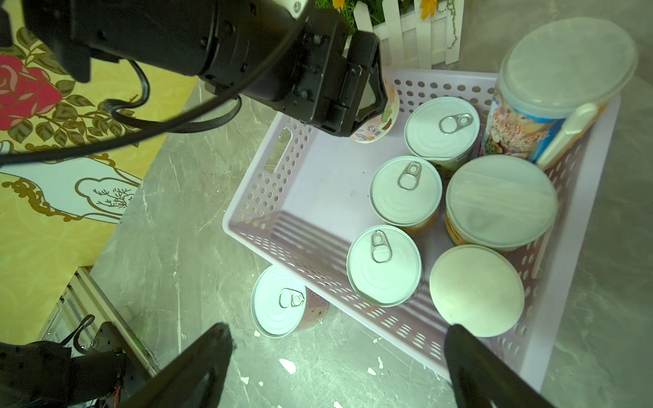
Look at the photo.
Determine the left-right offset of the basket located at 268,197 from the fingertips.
10.2 cm to the left.

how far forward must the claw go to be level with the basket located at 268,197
25.6 cm.

